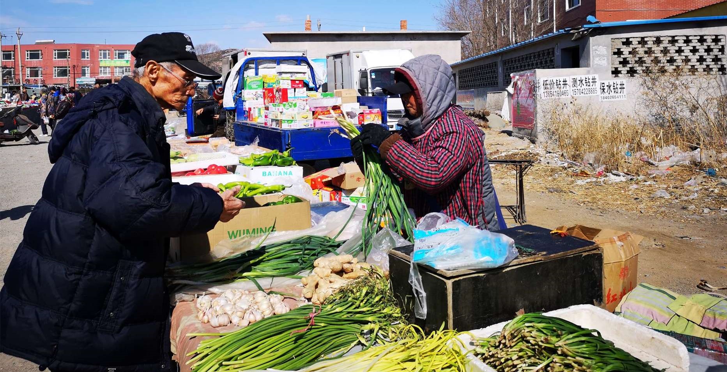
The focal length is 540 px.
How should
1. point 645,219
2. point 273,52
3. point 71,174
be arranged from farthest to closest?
1. point 273,52
2. point 645,219
3. point 71,174

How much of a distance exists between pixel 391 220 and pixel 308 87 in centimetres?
1044

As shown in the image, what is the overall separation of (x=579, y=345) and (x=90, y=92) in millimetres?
2063

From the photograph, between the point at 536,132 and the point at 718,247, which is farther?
the point at 536,132

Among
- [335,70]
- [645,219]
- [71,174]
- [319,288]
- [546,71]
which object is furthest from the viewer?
[335,70]

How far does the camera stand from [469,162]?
3031 millimetres

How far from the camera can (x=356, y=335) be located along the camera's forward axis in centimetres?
238

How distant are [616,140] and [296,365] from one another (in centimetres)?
1089

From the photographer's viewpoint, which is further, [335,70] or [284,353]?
[335,70]

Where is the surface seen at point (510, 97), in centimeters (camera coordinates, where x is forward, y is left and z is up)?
(1811, -493, 296)

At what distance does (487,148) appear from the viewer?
15391 millimetres

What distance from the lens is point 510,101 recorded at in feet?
59.3

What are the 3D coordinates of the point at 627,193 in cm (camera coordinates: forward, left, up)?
(942, -460, -13)

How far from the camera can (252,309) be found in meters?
2.59

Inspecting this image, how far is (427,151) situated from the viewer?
3102 millimetres

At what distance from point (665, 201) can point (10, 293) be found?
30.1 feet

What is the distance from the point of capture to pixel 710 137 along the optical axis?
11.4m

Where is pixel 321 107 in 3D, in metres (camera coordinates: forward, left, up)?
(8.08, 0.63, 1.18)

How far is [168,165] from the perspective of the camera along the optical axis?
2.54m

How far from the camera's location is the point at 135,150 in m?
2.05

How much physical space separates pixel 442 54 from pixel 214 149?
2431cm

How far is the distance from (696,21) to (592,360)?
1630 centimetres

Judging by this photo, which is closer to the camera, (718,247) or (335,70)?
(718,247)
